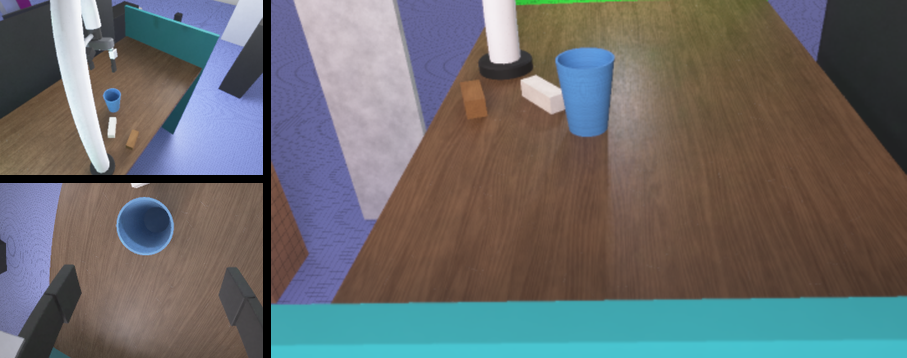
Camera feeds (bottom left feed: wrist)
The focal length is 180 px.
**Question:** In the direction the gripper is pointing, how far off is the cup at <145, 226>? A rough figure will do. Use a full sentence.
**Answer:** Moving straight along its axis, the tool tip reaches the level of the cup at <145, 226> after 21 cm.

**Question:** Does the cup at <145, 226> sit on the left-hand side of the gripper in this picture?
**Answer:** Yes.

